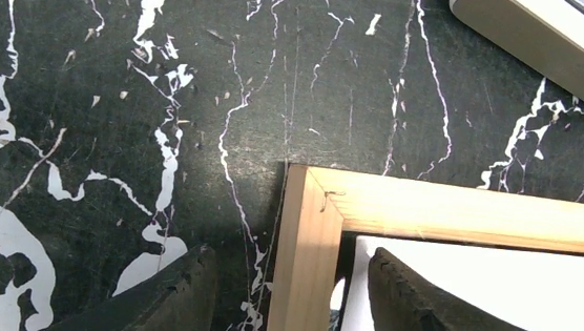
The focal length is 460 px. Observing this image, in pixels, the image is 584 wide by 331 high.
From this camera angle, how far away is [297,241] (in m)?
0.14

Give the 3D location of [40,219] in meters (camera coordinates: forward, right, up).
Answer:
(0.136, -0.076, -0.016)

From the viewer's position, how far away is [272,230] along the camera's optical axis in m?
0.15

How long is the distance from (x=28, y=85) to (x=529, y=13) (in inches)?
6.18

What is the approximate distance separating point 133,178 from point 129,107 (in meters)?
0.02

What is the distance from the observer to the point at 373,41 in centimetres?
16.4

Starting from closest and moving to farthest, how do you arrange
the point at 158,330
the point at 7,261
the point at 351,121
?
the point at 158,330 → the point at 7,261 → the point at 351,121

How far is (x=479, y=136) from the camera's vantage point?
176 millimetres

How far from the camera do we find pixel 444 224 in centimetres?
15.7

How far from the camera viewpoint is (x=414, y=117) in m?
0.17

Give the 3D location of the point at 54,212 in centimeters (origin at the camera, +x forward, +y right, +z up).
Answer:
(13.7, -7.2, -1.4)

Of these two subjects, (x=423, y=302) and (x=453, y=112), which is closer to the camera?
(x=423, y=302)

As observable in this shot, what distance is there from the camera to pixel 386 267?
0.12 metres

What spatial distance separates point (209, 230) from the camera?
150 millimetres

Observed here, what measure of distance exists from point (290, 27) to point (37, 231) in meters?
0.10

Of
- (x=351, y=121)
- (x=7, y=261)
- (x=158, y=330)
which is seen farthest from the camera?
(x=351, y=121)

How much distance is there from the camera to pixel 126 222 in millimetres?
143

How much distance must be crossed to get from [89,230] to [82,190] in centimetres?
1.3

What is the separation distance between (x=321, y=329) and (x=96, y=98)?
0.330 ft

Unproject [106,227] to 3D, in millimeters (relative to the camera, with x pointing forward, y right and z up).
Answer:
(141, -58, -20)

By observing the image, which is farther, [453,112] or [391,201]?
[453,112]

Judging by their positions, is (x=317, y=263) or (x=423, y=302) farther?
(x=317, y=263)

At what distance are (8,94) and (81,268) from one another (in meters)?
0.06
